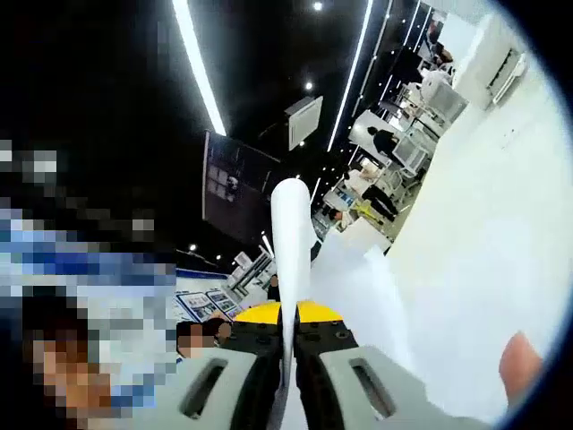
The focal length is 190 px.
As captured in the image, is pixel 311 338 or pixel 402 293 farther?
pixel 402 293

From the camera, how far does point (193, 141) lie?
2136 mm

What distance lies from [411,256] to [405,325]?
0.21 metres

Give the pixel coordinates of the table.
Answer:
(483, 269)

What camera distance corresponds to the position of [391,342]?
0.23 metres

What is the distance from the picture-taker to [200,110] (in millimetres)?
1859

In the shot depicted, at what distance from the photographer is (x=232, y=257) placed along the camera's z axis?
5017 millimetres

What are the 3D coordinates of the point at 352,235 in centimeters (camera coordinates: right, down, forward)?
(69.4, 18.7, 193.4)

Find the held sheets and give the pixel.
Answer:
(290,233)

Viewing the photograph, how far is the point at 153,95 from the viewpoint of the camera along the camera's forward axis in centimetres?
125.0

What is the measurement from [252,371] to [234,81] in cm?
264.6

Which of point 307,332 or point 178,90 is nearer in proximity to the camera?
point 307,332

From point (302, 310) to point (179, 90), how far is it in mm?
2302

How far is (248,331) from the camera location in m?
0.08

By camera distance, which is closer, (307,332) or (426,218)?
(307,332)

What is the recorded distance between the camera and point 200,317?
7.546 ft

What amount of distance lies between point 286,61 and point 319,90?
1.22 m

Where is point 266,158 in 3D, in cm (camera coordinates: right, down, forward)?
(-8.0, -22.5, 68.6)

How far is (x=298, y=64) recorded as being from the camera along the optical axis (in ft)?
7.66
